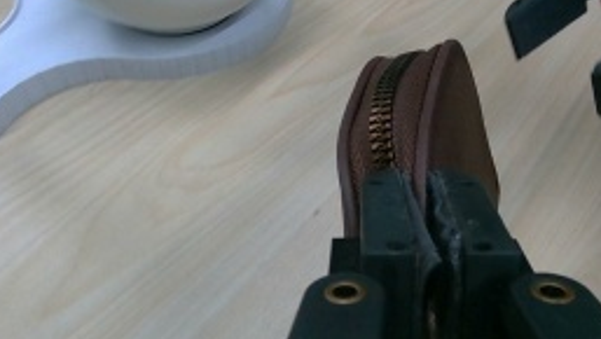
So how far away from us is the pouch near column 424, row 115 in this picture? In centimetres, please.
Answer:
~13.1 centimetres
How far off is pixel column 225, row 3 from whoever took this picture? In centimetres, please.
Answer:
~28.1 centimetres
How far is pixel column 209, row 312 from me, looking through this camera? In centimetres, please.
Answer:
~21.8 centimetres
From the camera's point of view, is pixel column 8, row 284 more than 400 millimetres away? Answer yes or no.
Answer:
no
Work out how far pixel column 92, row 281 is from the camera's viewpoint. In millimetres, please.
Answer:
~227 millimetres
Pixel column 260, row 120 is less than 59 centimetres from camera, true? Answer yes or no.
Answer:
yes
